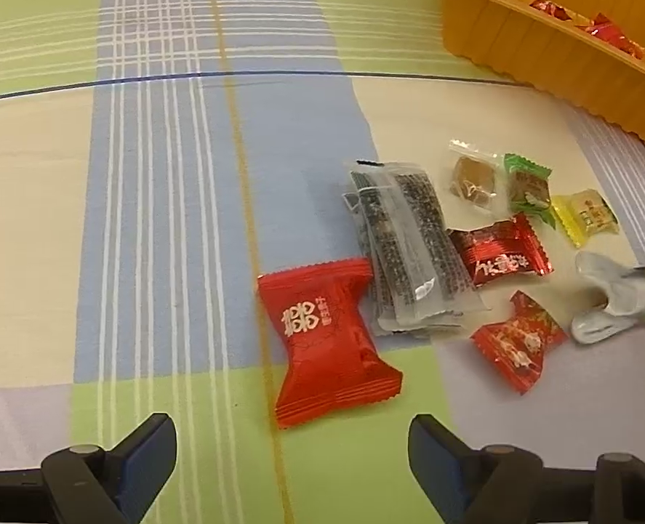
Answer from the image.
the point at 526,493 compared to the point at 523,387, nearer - the point at 526,493
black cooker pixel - not in the image
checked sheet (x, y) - 16,195
